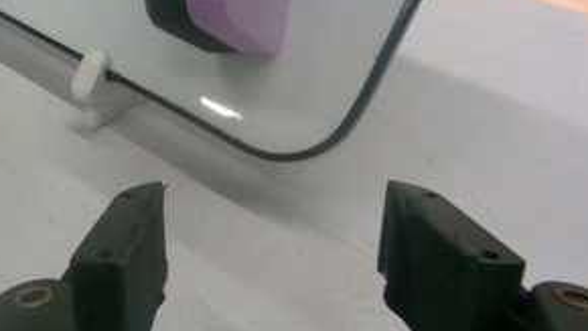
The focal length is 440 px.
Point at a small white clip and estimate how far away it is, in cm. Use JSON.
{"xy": [108, 96], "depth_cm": 20.3}
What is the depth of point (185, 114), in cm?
18.2
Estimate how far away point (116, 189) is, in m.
0.188
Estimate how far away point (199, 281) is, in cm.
16.1
